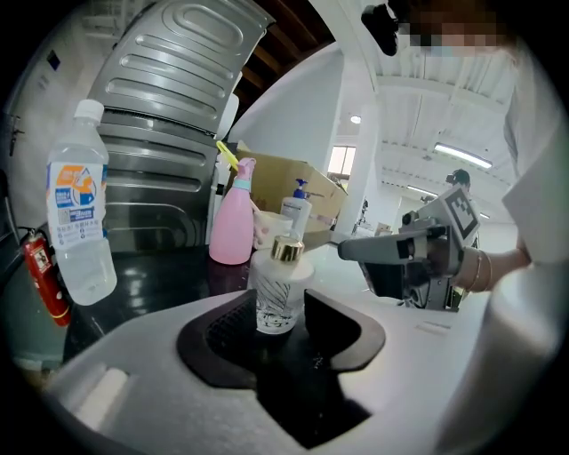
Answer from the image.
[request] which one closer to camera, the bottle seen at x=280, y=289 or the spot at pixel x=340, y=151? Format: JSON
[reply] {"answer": "bottle seen at x=280, y=289"}
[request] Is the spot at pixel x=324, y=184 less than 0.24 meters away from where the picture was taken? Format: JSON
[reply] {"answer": false}
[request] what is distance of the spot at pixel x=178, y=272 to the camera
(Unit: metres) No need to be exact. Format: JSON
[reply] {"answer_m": 0.16}
